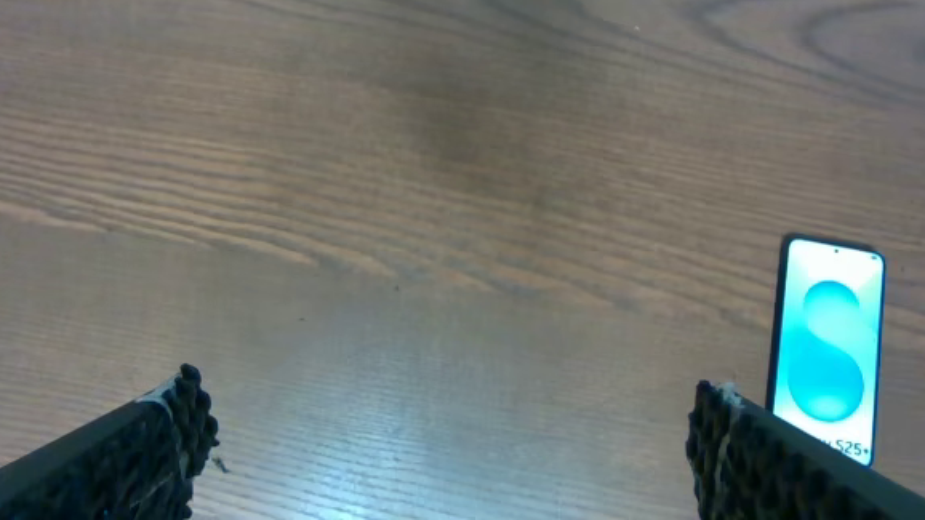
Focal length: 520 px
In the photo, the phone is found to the right of the gripper.
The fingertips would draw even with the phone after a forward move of 246 millimeters.
